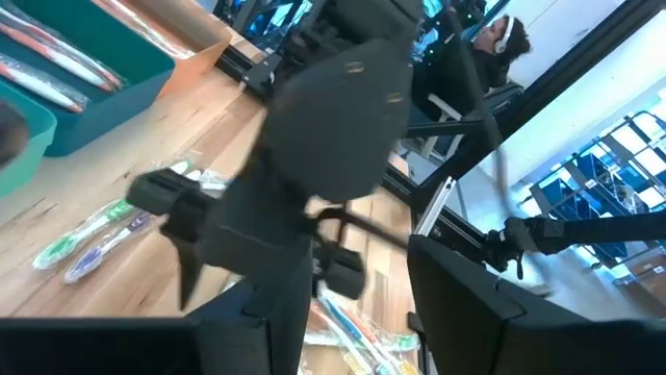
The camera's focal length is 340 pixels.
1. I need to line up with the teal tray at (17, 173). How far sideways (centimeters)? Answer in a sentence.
I need to move sideways to line up with the teal tray at (17, 173), and the move is 27.2 centimeters to the left.
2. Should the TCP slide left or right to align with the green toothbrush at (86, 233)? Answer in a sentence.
To line up with the green toothbrush at (86, 233), the gripper must shift left.
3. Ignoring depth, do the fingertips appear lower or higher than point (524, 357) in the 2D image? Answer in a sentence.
In the 2D image, the fingertips appear higher than point (524, 357).
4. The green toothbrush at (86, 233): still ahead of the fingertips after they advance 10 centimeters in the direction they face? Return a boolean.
True
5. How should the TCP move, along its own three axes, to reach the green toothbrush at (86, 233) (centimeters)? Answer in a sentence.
It's 23.1 centimeters to the left, 8.2 centimeters down and 16.8 centimeters forward in the gripper's frame.
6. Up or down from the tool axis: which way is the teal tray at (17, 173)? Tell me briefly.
The gripper should go down.
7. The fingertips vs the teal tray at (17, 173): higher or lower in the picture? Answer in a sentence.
The fingertips are lower in the picture.
